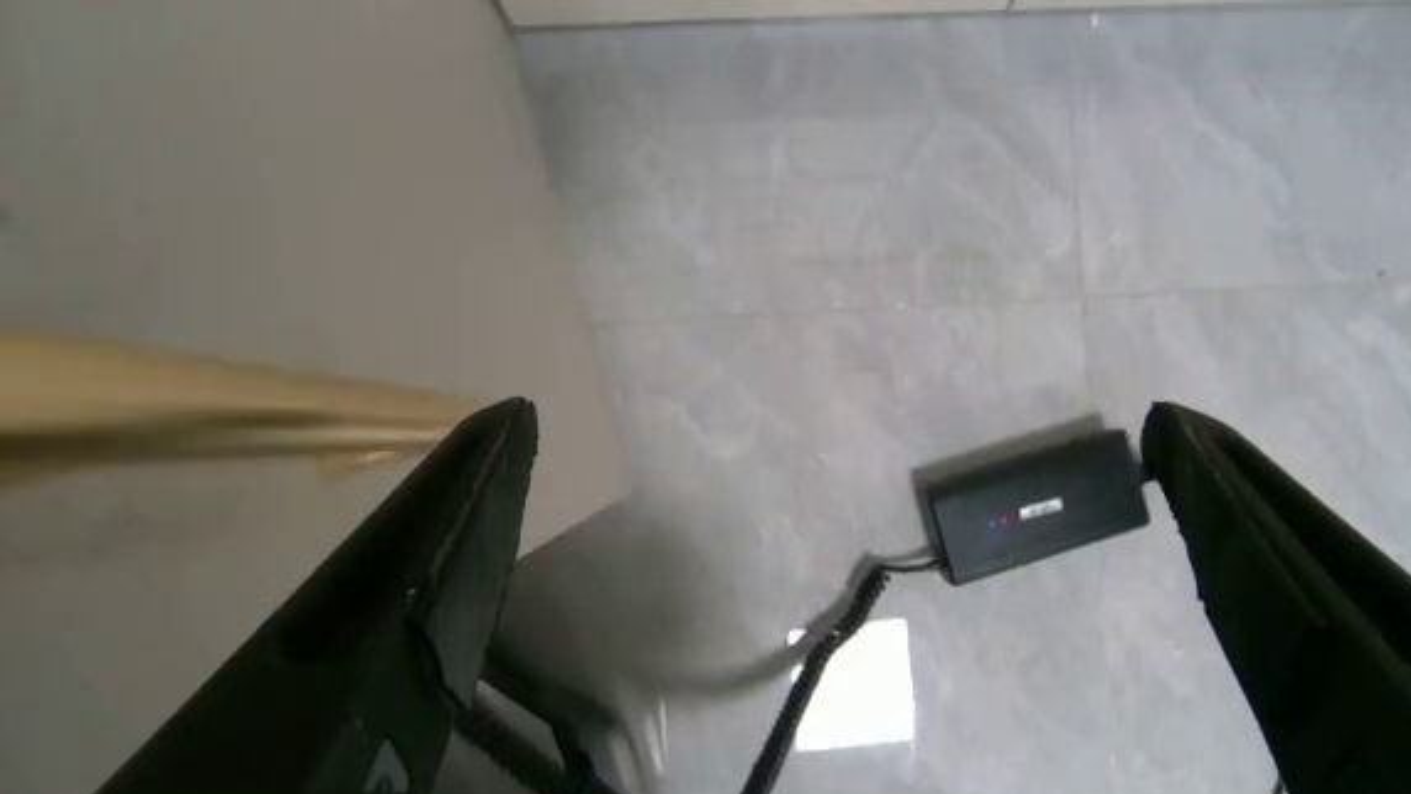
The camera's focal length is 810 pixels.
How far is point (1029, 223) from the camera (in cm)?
80.5
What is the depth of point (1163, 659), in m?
0.813
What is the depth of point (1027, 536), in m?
0.756
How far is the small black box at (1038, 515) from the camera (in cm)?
75.5
